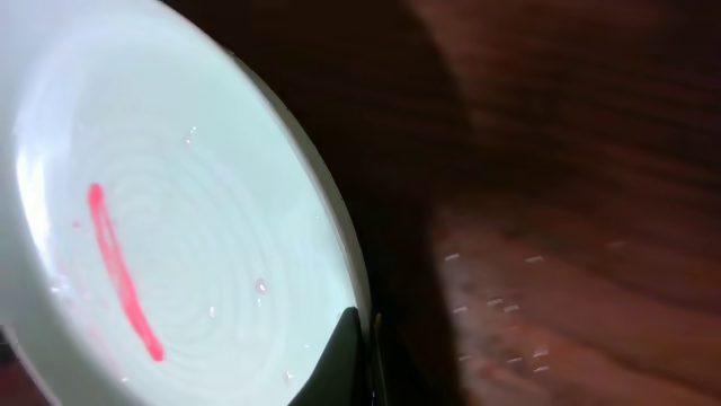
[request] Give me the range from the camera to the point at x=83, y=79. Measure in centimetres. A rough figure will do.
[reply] 14 centimetres
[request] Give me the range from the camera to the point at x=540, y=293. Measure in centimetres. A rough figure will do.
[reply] 12 centimetres
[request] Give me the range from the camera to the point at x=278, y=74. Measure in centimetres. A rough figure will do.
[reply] 13 centimetres
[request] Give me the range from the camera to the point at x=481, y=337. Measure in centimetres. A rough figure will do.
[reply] 13 centimetres
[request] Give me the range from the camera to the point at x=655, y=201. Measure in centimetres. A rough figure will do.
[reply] 11 centimetres
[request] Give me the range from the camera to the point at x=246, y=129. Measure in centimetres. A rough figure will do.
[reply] 11 centimetres
